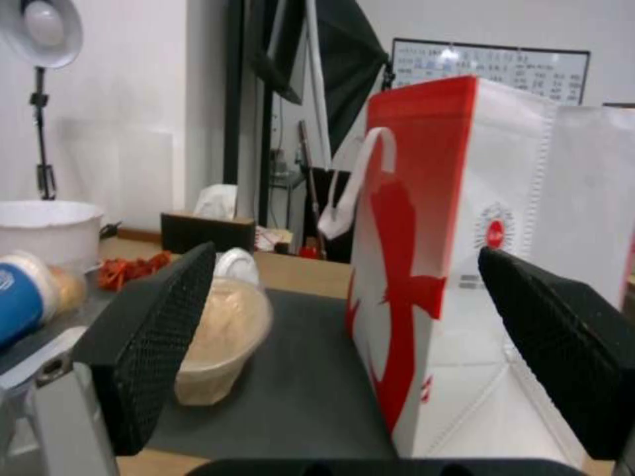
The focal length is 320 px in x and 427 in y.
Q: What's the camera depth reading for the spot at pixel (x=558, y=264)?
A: It's roughly 27.6cm from the lens.
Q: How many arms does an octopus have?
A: An octopus has eight arms.
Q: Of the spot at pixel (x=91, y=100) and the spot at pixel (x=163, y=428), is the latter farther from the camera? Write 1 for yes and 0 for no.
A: 0
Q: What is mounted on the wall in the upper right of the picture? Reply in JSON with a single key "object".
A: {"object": "whiteboard with writing on it"}
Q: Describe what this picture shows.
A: A robot gripper's two black fingers reach over a table holding a large red and white bag, a plastic bowl, a white tub and other items, with a lamp and photo lighting gear behind.
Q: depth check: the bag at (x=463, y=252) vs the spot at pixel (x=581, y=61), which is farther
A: The spot at pixel (x=581, y=61) is more distant.
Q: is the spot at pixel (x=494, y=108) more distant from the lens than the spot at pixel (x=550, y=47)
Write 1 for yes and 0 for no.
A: 0
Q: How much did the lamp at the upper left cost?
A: Can't tell from the photo.
